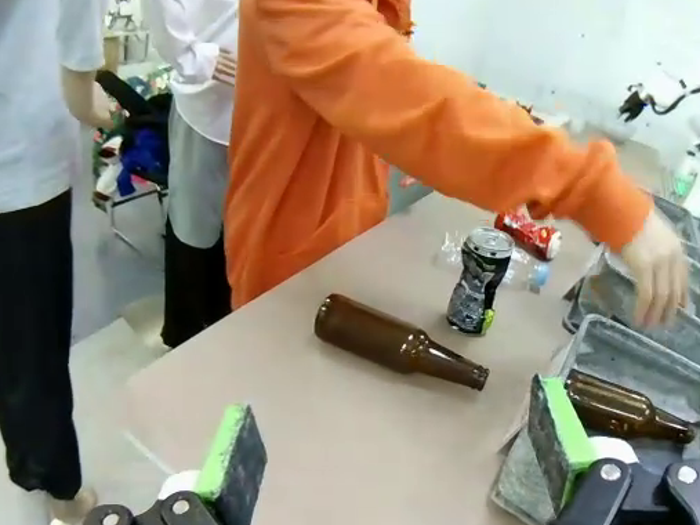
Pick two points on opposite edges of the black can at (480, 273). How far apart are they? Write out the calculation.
Real size ~ 13.4 cm
Opposite edges: (466, 333), (492, 229)
Apparent size = sqrt((492 - 466)**2 + (333 - 229)**2) = 107 px
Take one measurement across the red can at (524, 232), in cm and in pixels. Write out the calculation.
Real size ~ 12.7 cm
Opposite edges: (496, 218), (558, 249)
Apparent size = sqrt((558 - 496)**2 + (249 - 218)**2) = 69 px
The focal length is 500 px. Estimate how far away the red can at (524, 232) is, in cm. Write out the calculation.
Distance from the camera = focal length * real size / apparent size = 500 * 12.7 / 69 = 92.0 cm
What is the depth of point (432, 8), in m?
2.980
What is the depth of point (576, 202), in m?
0.490
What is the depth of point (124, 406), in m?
0.419
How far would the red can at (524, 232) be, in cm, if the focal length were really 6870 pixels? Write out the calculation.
Distance from the camera = focal length * real size / apparent size = 6870 * 12.7 / 69 = 1264.5 cm
